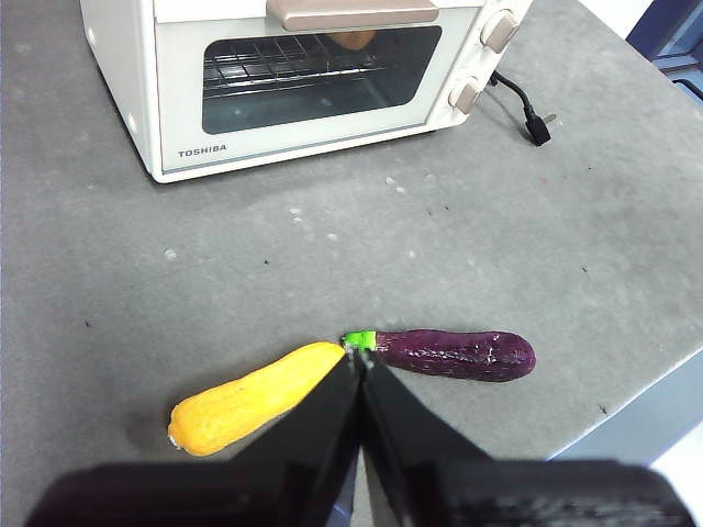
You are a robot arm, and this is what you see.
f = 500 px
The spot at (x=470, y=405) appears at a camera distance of 41.6cm.
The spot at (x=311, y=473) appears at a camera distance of 7.1cm.
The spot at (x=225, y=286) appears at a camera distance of 41.8cm.
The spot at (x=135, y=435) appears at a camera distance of 33.7cm.
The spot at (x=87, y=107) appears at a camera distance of 48.9cm.
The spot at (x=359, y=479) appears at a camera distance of 35.4cm.
